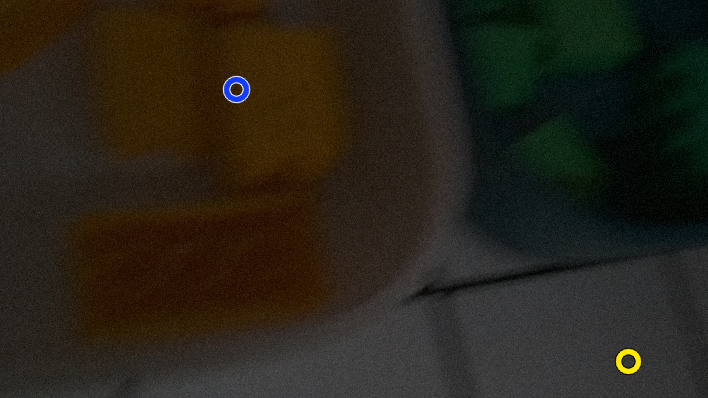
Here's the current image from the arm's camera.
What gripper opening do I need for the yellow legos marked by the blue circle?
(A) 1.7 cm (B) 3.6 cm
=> (B) 3.6 cm
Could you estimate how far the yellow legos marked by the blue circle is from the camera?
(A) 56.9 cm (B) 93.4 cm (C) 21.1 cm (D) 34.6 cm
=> (C) 21.1 cm
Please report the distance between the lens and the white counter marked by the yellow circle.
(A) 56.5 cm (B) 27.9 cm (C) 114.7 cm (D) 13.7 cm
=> (B) 27.9 cm
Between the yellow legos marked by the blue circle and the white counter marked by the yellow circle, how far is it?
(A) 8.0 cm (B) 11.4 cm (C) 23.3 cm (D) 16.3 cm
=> (D) 16.3 cm
